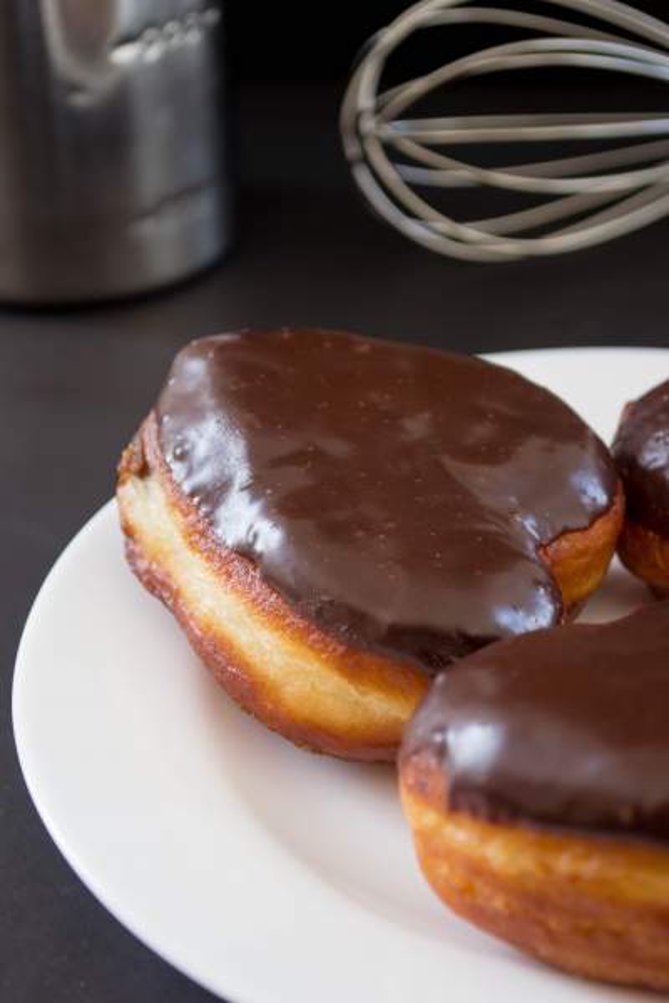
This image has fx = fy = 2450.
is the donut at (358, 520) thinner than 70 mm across no
